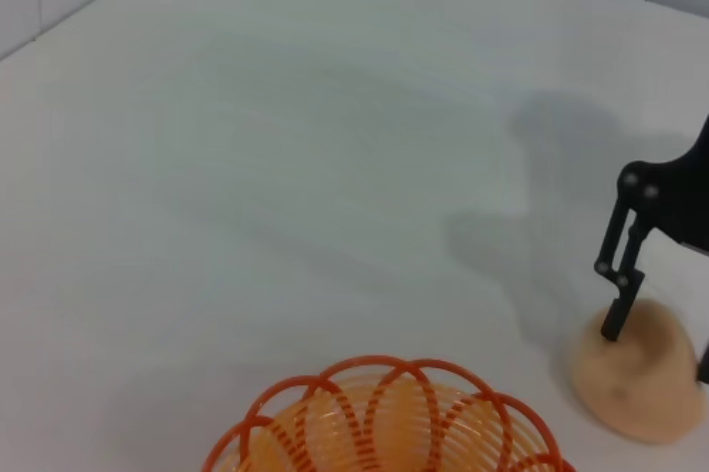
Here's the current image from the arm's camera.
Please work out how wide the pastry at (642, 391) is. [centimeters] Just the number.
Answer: 5.6
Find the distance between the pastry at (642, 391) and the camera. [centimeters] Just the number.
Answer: 39.1
